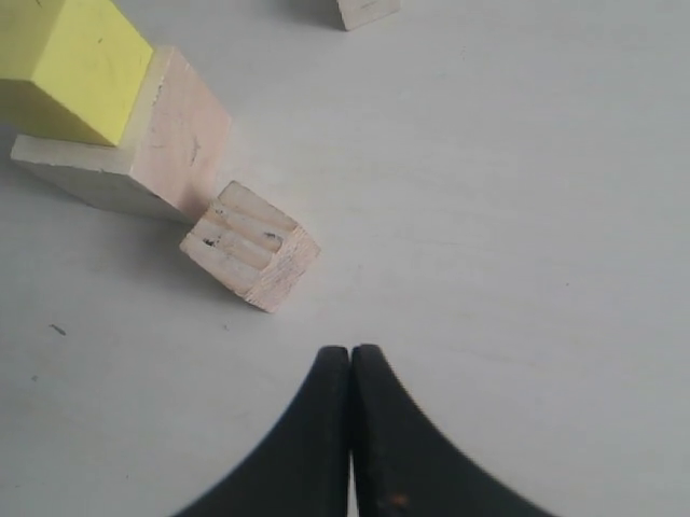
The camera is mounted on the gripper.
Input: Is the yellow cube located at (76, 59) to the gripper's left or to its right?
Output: Left.
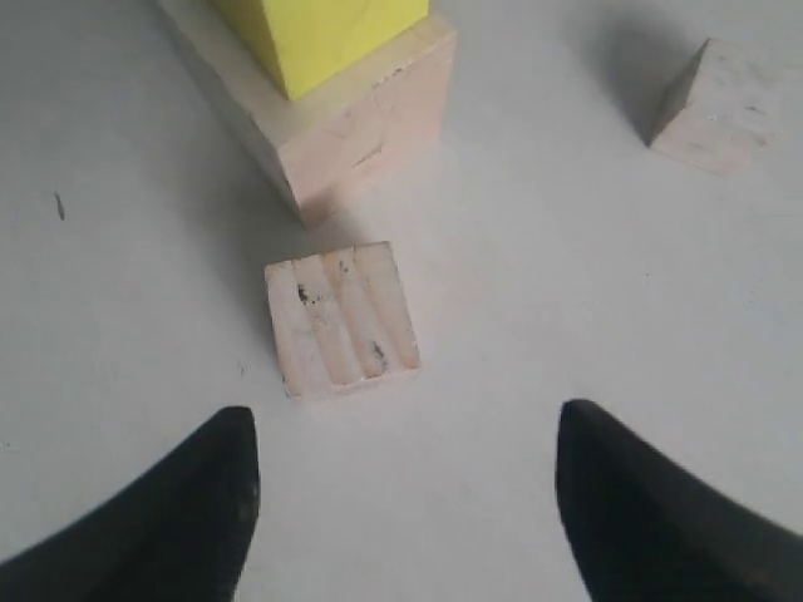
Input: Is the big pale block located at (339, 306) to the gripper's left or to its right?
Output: Left.
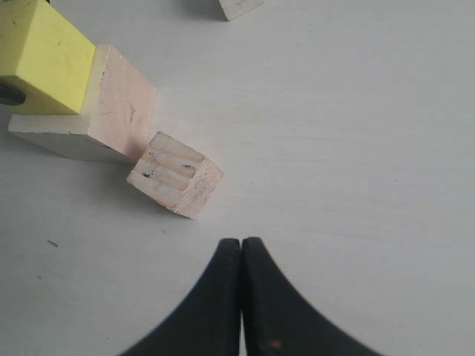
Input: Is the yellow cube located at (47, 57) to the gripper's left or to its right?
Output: Left.
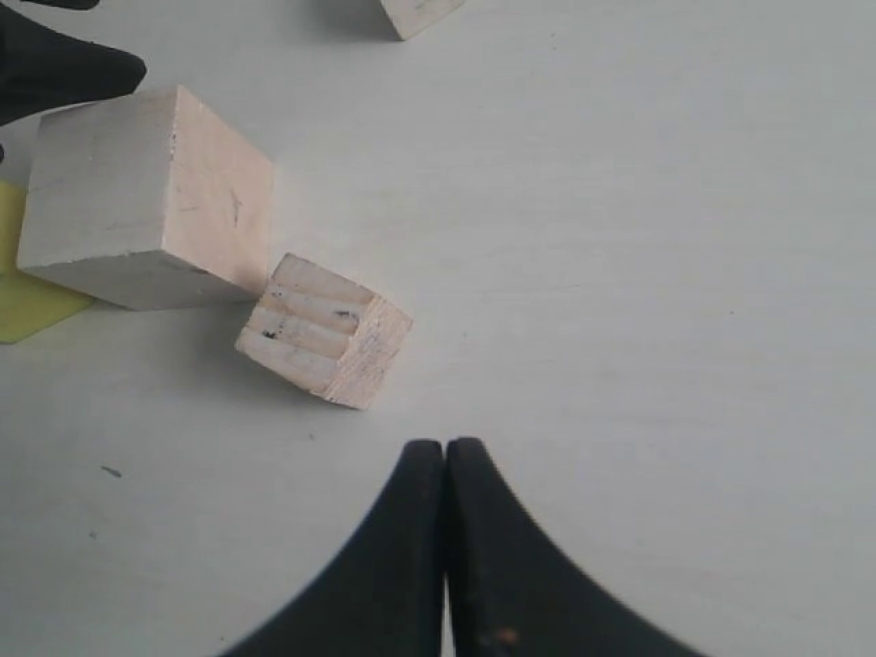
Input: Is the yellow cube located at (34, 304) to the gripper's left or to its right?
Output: Left.
